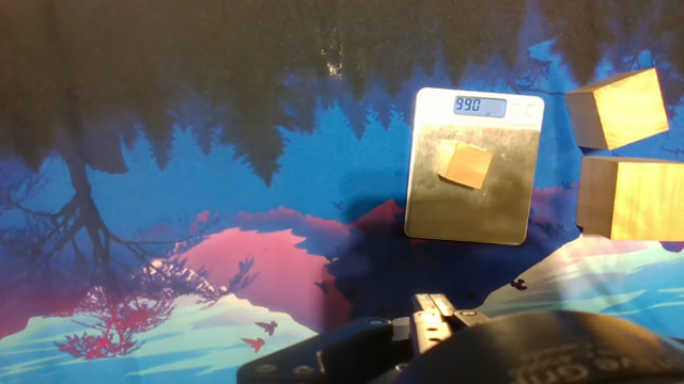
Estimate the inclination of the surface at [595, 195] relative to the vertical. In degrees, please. 0°.
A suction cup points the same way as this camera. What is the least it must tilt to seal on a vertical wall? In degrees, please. 81°.
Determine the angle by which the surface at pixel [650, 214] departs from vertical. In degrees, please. 89°.
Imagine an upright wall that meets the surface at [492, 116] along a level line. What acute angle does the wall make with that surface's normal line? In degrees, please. 2°.
